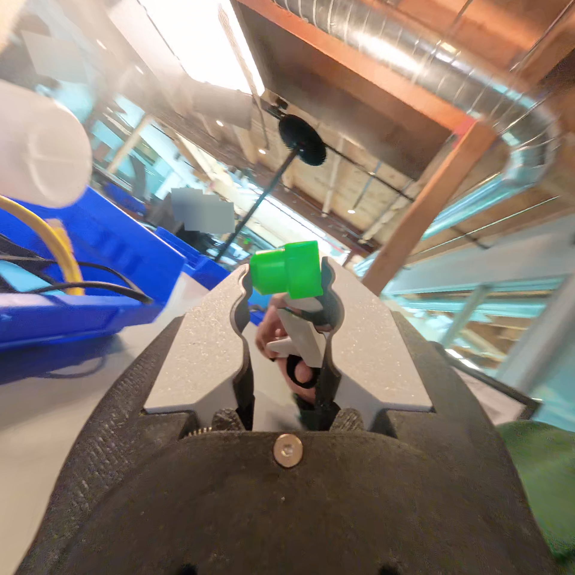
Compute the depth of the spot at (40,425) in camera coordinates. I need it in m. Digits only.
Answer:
0.133
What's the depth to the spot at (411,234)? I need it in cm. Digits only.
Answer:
179.4
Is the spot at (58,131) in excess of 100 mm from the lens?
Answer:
yes
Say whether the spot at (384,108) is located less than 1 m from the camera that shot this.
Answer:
no
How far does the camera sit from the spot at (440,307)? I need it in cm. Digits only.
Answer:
436.7
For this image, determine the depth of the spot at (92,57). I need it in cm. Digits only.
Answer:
309.9
